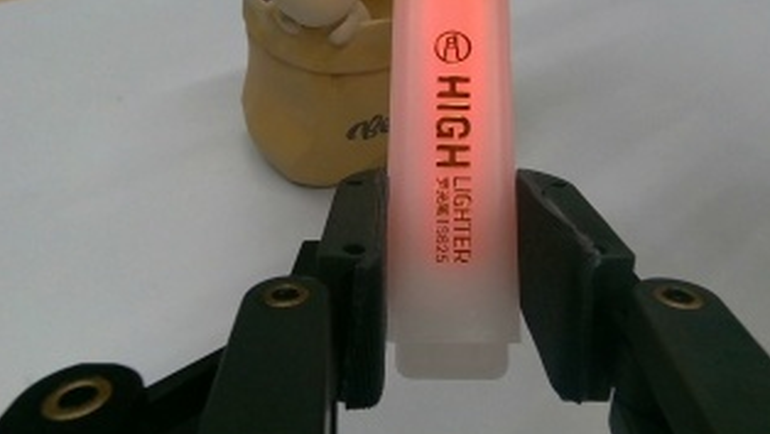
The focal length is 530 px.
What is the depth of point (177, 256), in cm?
20.2
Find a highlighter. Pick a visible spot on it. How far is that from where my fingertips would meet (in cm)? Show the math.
Where the fingertips would meet: pixel (461, 220), depth: about 11.2 cm
Highlighter: pixel (452, 283), depth: about 9.2 cm
Ahead = object depth - fingertip depth = 9.2 - 11.2 = -2.0 cm
Right of the fingertips: about -0.3 cm
Down from the fingertips: about 1.1 cm
Distance = sqrt(ahead^2 + right^2 + down^2) = sqrt((-2.0)^2 + (-0.3)^2 + 1.1^2) = 2.3 cm
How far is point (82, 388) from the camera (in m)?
0.06
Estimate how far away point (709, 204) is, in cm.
25.4
